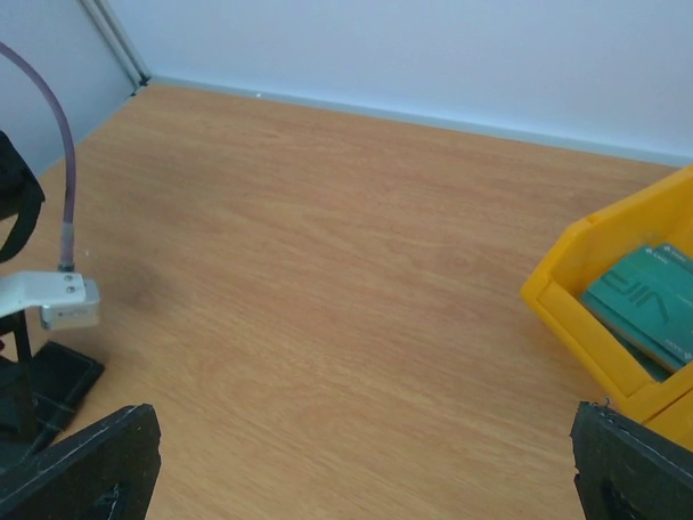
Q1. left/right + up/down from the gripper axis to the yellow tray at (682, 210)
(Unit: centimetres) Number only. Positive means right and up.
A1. (25.0, -3.8)

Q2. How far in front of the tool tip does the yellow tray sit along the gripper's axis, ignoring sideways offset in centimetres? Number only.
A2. 26.7

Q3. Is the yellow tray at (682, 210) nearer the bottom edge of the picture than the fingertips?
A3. no

